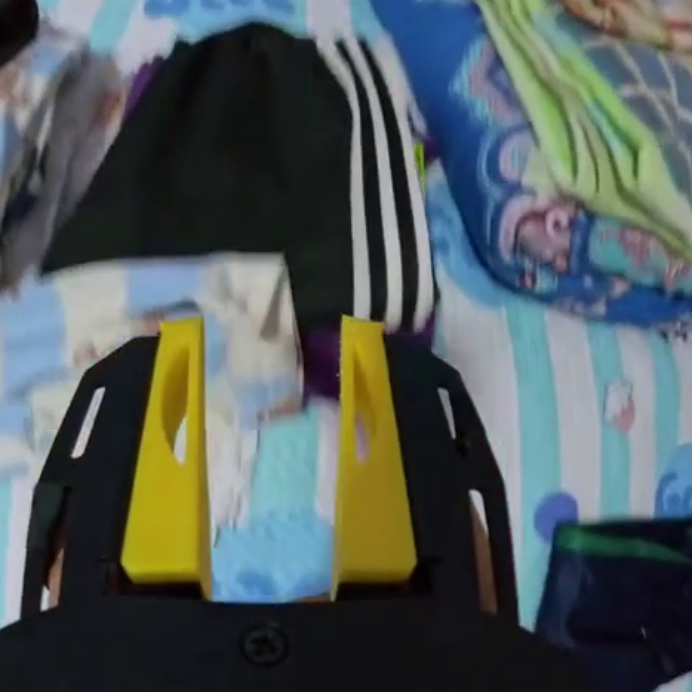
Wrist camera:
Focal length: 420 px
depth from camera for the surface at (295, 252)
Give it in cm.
I'd estimate 29.8 cm.
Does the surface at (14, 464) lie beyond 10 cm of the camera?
Yes
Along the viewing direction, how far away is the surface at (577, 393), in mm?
The surface at (577, 393) sits about 481 mm away.
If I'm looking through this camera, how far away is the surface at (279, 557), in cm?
About 33.9 cm.
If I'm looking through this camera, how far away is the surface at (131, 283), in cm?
Maybe 26.4 cm.
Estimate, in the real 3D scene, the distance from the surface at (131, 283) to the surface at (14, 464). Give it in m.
Straight line: 0.201 m.
